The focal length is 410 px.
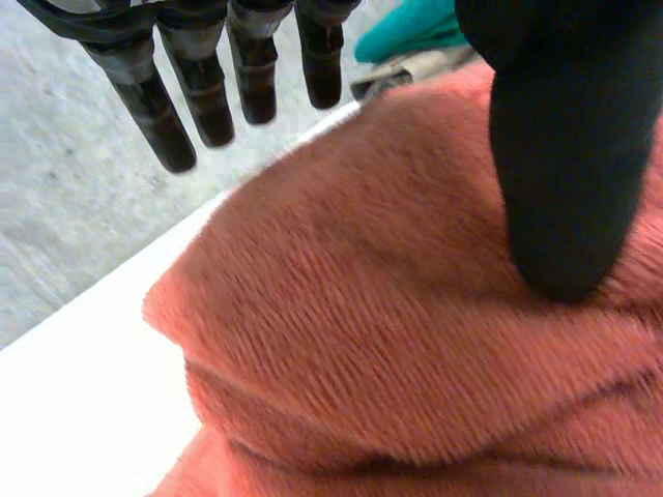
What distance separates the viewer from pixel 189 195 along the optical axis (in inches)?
26.20

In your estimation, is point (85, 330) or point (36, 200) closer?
point (85, 330)

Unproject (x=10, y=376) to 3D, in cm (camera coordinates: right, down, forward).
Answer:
(-32.5, 12.6, 40.8)

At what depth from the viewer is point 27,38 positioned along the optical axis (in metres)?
0.522

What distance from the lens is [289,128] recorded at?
2.576 ft

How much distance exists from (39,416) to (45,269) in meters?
0.320

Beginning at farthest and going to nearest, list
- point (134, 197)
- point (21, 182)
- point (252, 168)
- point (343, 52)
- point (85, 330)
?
1. point (343, 52)
2. point (252, 168)
3. point (134, 197)
4. point (21, 182)
5. point (85, 330)

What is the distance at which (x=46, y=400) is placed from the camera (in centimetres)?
31.4

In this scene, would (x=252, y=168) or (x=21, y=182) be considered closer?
(x=21, y=182)

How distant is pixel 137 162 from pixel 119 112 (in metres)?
0.074

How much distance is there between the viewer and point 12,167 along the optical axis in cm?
51.8

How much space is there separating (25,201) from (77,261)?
0.099m

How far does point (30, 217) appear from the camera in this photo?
0.532 metres

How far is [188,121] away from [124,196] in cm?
15.8

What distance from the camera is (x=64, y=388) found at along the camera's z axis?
0.316 meters

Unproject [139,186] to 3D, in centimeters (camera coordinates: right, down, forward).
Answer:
(-29.4, -9.9, 61.6)

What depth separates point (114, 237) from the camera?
1.960ft
